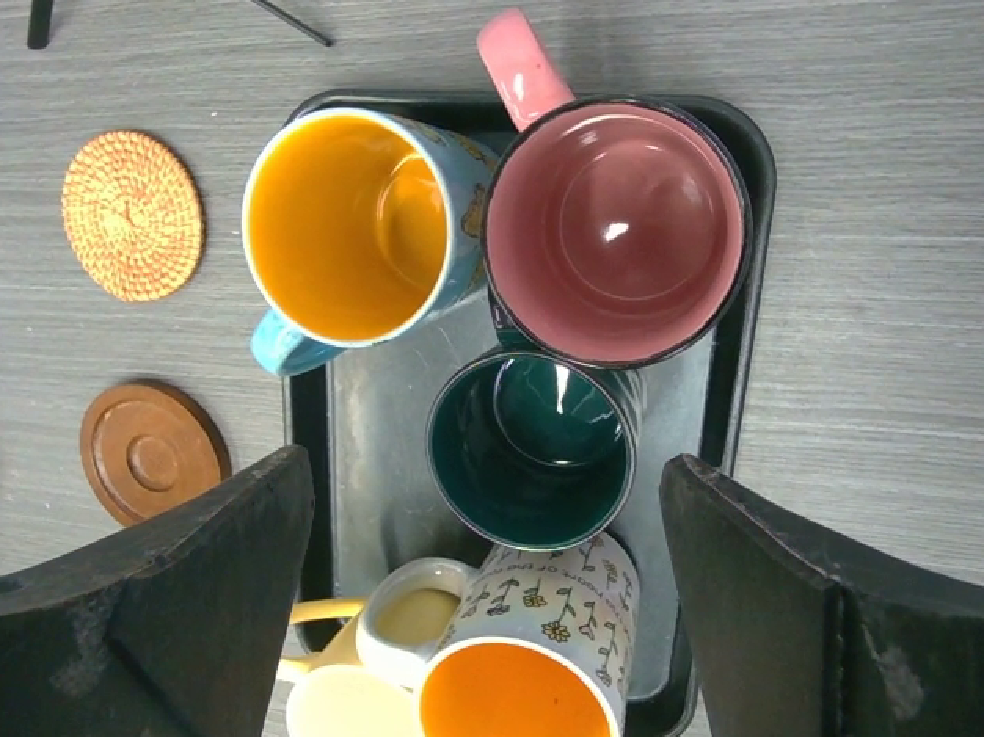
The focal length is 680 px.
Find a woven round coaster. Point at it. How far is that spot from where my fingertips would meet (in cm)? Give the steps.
Where the fingertips would meet: pixel (485, 464), depth ~ 14.9 cm
Woven round coaster: pixel (131, 192), depth ~ 39.3 cm
Ahead = object depth - fingertip depth = 39.3 - 14.9 = 24.4 cm
Right of the fingertips ~ -21.1 cm
Down from the fingertips ~ -12.9 cm
Total distance = sqrt(ahead**2 + right**2 + down**2) = sqrt(24.4**2 + (-21.1)**2 + (-12.9)**2) = 34.7 cm
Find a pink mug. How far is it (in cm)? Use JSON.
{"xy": [615, 220], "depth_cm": 32.2}
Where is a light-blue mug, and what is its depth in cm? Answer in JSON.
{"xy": [366, 192], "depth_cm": 32.6}
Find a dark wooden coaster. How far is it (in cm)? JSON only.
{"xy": [153, 447], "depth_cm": 43.7}
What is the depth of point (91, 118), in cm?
39.3
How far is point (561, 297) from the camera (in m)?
0.30
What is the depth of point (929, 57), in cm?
27.9
